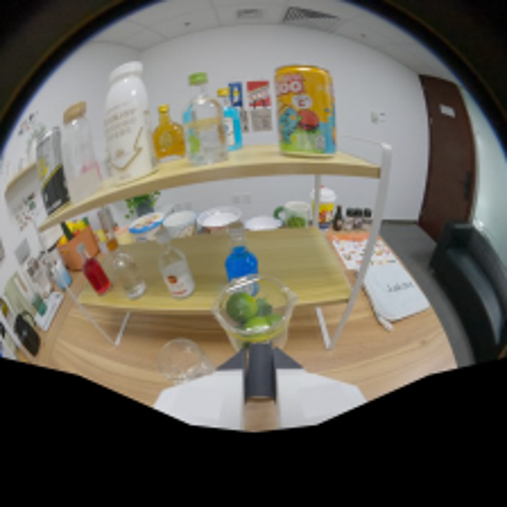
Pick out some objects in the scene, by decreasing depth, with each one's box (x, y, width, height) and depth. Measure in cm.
clear glass bottle: [362, 208, 11, 23], 65.3 cm
white cloth bag: [364, 263, 66, 67], 40.4 cm
clear glass bowl: [158, 337, 57, 48], 25.7 cm
red liquid bottle: [77, 244, 36, 53], 25.0 cm
clear glass bottle: [156, 229, 39, 70], 23.8 cm
clear glass bottle: [106, 231, 41, 68], 23.5 cm
blue liquid bottle: [224, 222, 34, 59], 22.6 cm
clear glass bottle: [154, 104, 32, 59], 22.6 cm
clear glass bottle: [217, 88, 25, 64], 21.3 cm
clear glass bottle: [183, 72, 46, 93], 14.5 cm
yellow beverage can: [274, 66, 63, 90], 11.5 cm

